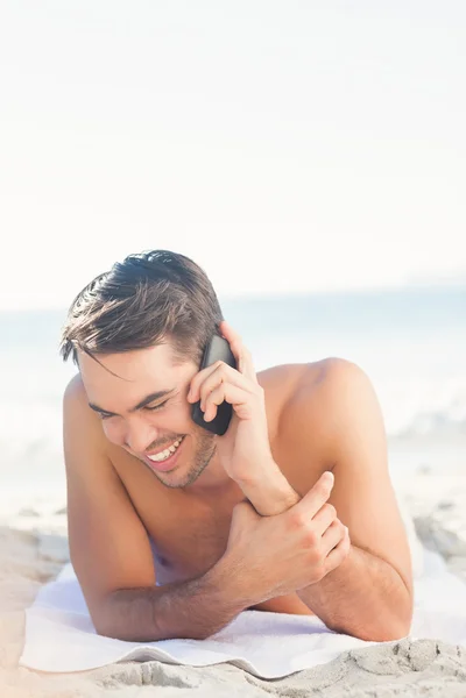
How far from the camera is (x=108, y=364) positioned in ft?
8.20

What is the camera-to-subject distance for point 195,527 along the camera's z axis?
3033 millimetres

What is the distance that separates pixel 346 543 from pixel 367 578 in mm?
164

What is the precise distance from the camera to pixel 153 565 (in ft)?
9.59

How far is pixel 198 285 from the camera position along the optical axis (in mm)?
2762

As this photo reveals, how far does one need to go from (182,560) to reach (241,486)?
27.5 inches

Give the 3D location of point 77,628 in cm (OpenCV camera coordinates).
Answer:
(-49, 88, 288)

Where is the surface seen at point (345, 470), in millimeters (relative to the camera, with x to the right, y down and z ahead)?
(337, 365, 2752)

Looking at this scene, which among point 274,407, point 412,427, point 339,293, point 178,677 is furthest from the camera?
point 339,293

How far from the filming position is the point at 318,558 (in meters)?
2.41

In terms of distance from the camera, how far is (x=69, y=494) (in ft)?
9.96

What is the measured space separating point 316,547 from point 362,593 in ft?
0.94

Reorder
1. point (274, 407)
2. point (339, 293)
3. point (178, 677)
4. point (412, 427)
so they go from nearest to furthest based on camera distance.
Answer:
point (178, 677), point (274, 407), point (412, 427), point (339, 293)

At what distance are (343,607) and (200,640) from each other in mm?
431

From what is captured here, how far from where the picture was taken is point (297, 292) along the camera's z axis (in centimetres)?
2188

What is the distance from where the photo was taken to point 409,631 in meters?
2.81

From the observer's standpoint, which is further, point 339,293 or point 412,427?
point 339,293

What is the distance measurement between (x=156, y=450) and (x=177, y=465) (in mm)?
124

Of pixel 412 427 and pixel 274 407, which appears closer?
pixel 274 407

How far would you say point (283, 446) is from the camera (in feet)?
9.55

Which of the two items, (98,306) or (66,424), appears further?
(66,424)

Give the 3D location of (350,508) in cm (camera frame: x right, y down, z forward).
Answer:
(34, 47, 270)

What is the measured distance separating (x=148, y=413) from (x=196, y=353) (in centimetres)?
23
